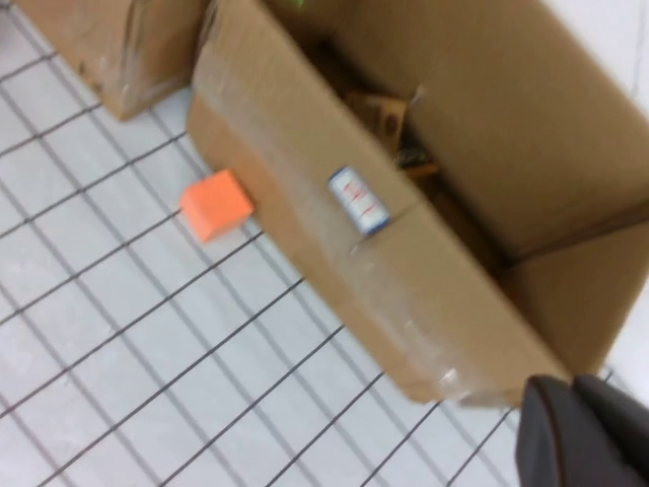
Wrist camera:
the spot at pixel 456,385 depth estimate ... 38.9 centimeters
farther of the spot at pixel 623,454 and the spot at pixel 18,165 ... The spot at pixel 18,165
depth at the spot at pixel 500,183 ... 48.6 centimeters
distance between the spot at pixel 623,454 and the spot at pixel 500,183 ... 41.6 centimeters
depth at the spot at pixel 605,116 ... 38.9 centimeters
